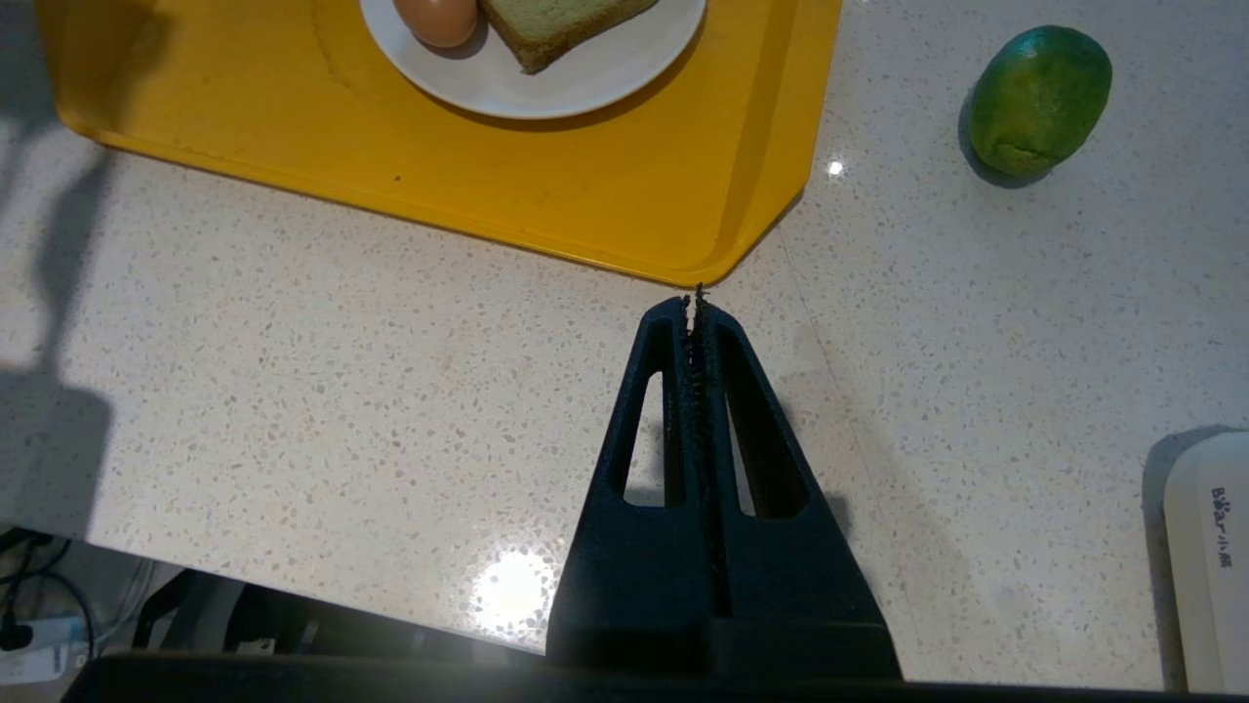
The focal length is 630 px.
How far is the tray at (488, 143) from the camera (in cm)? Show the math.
Real size ≈ 36.9 cm
Opposite edges: (102, 143), (814, 143)
Apparent size = 814 − 102 = 712 px
Distance = focal length × real size / apparent size = 630 × 36.9 / 712 = 32.7 cm
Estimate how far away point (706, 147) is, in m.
0.346
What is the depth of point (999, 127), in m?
0.321
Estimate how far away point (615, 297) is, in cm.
33.2
